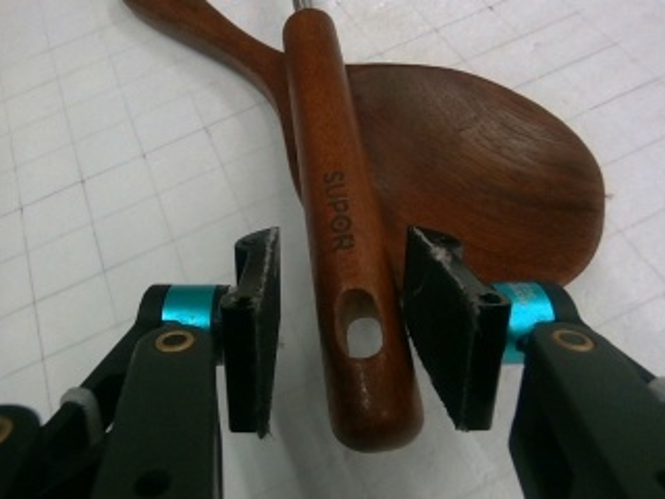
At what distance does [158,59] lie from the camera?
18.1cm

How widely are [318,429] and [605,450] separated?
77 millimetres

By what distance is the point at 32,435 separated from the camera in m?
0.051

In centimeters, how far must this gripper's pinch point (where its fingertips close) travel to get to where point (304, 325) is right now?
2.2

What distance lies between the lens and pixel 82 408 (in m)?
0.062

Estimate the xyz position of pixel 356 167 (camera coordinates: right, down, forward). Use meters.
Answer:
(0.005, -0.018, 0.100)

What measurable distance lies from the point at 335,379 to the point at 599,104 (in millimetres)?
133

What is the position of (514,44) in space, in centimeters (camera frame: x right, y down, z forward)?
(6.6, -7.4, 16.9)

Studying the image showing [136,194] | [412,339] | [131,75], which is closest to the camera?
[412,339]

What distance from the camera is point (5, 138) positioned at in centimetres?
16.9

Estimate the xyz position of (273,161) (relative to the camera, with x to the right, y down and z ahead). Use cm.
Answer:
(-2.1, -3.0, 15.4)

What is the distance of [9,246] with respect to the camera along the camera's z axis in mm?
147

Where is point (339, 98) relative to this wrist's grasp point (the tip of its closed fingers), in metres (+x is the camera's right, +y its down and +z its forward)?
(0.002, -0.047, 0.003)

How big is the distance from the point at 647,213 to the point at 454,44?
0.087 meters

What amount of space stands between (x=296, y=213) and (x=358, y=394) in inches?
3.00

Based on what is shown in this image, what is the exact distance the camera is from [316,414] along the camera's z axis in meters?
0.117

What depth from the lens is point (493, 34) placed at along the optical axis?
172 millimetres

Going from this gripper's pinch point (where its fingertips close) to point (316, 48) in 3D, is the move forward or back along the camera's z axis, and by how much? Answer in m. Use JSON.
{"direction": "forward", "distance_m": 0.022}

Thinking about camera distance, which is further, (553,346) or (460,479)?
(460,479)

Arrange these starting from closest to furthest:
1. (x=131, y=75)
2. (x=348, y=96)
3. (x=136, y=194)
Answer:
(x=348, y=96) → (x=136, y=194) → (x=131, y=75)

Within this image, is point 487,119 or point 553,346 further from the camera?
point 487,119

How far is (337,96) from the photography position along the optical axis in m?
0.116

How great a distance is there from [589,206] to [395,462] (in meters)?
0.081

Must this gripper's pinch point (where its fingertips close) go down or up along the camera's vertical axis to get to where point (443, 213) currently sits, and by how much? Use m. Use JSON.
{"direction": "up", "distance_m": 0.018}

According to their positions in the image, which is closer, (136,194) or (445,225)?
(445,225)

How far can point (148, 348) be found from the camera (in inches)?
2.59

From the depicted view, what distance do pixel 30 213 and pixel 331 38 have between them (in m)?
0.120
